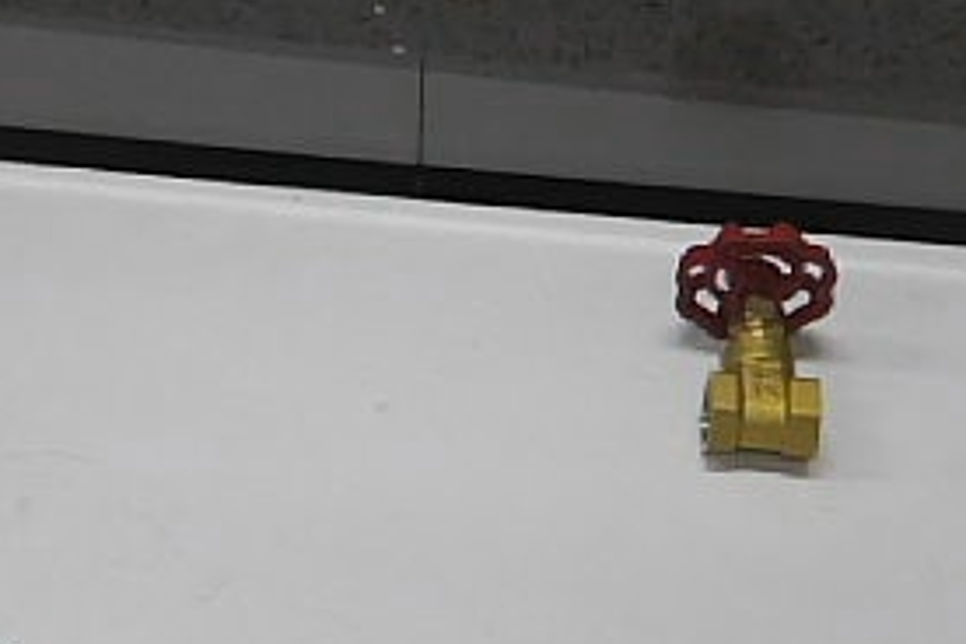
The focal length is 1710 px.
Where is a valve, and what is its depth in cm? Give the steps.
Position in the image: (747, 288)
Edges: (756, 229), (756, 449)
Size in pixels = 449 − 229 = 220 px
Real size ≈ 7.1 cm
Depth = focal length × real size ÷ size in pixels = 1710 × 7.1 ÷ 220 = 55.2 cm
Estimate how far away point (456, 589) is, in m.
0.471
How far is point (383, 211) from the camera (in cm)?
60.4
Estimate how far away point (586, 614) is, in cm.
46.8
